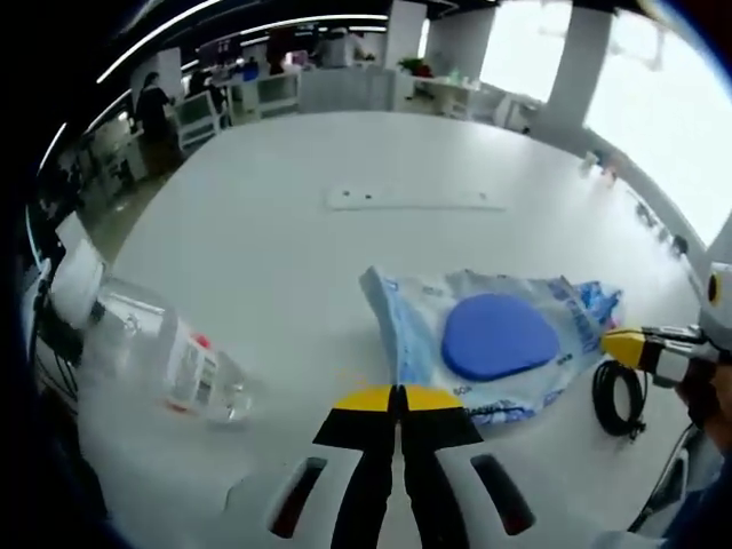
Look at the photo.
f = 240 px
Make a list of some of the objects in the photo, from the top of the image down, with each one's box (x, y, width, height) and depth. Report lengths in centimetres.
1. white plastic strip: [326, 185, 181, 27], 34.1 cm
2. blue wet wipes pack: [360, 268, 262, 155], 15.1 cm

